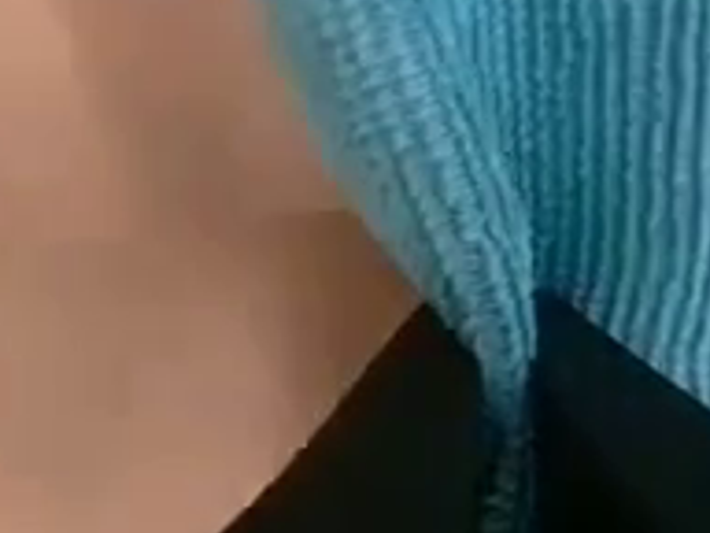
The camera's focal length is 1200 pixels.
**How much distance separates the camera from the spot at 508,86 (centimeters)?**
10 cm

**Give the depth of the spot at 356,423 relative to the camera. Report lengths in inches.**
3 in

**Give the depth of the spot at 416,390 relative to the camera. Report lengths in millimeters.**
84 mm

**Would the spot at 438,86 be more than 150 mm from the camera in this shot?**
no

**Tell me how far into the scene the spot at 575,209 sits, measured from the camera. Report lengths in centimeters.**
11 cm

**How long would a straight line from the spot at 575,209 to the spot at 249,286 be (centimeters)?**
3 cm

